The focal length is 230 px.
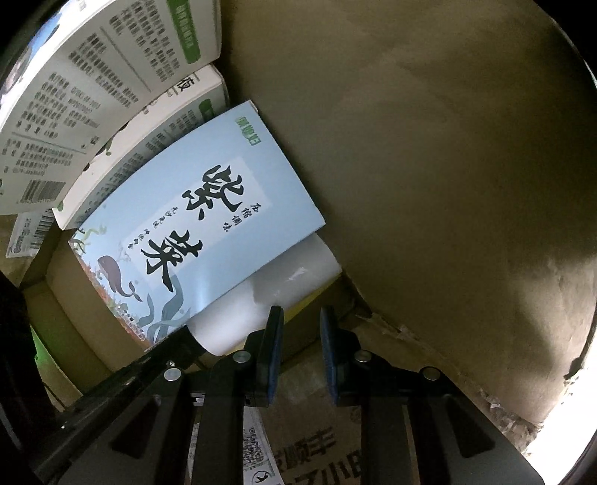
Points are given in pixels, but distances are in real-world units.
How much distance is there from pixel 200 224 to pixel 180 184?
0.036 m

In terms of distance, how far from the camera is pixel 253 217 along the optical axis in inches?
6.59

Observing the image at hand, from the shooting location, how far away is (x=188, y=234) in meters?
0.162

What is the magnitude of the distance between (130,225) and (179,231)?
0.150ft

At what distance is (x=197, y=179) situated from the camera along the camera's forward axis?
15.7 cm

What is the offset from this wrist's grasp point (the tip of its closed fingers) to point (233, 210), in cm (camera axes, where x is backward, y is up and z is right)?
(-3.8, 7.0, -4.6)

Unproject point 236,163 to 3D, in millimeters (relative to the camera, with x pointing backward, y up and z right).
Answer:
(-162, 70, -44)

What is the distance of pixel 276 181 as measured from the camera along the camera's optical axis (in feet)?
0.555

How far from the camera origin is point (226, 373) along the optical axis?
0.073 m

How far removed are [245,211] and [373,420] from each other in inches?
6.06

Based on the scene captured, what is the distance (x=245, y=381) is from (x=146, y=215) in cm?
14.8

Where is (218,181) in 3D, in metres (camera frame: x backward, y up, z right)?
(-0.162, 0.055, -0.057)

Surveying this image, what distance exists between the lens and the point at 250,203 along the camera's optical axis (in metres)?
0.168

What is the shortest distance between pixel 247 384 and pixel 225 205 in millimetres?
130

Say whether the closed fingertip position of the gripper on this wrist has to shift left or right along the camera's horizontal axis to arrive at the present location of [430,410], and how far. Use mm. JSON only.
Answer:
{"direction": "right", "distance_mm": 47}

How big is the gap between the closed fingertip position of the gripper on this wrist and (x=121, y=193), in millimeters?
168

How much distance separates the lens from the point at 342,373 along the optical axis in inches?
3.18

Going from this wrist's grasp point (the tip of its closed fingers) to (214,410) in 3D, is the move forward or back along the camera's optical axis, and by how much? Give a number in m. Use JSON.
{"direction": "back", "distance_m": 0.075}

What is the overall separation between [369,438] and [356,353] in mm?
41

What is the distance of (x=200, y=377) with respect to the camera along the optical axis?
0.074m

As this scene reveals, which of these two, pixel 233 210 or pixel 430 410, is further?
pixel 233 210

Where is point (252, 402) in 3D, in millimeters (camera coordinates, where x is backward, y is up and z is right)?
(-71, -55, -15)

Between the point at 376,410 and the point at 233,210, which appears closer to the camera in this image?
the point at 376,410

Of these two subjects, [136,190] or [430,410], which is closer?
[430,410]

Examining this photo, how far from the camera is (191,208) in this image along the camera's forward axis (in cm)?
16.0
